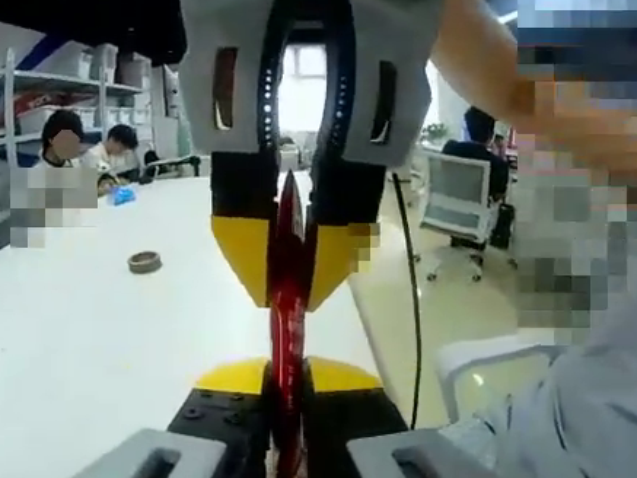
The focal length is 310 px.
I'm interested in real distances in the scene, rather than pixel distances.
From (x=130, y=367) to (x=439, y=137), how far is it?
5153 millimetres

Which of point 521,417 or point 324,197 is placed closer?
point 324,197

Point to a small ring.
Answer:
(145, 261)

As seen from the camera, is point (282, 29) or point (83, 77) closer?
point (282, 29)

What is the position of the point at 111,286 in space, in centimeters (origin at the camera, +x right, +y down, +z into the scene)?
(-43.0, 10.8, 53.6)

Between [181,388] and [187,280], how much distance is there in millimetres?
293

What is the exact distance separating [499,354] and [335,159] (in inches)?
21.96

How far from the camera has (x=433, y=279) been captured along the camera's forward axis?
7.625 feet

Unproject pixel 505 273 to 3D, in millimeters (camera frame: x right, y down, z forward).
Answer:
(1613, 319, 2301)

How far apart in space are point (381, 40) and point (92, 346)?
51.5 cm

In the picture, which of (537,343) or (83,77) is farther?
(83,77)

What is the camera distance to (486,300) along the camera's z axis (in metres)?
1.983

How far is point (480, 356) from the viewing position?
1.565ft

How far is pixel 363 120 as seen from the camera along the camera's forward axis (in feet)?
0.289

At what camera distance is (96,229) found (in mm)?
872

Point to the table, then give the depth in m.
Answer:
(60,360), 0.312 m

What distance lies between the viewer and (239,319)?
46.3cm

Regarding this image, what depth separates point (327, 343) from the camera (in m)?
0.413

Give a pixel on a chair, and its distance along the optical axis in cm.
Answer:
[483, 351], 48.3 cm

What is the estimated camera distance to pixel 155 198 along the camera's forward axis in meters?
1.289

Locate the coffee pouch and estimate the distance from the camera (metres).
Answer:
(283, 302), 0.117 metres
